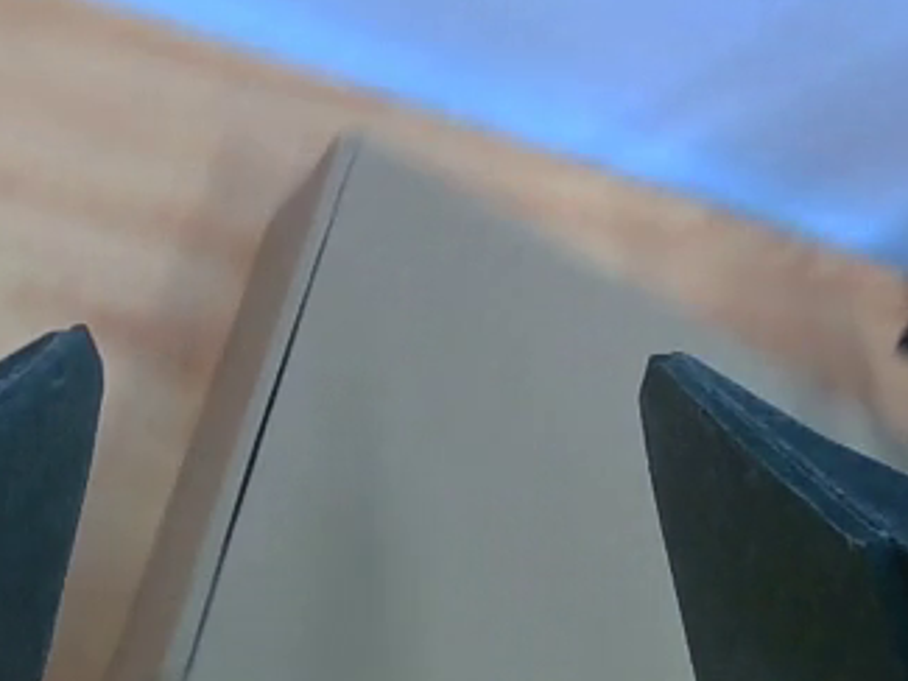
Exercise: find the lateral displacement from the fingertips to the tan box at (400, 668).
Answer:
8mm right
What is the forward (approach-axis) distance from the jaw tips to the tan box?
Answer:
approximately 8mm
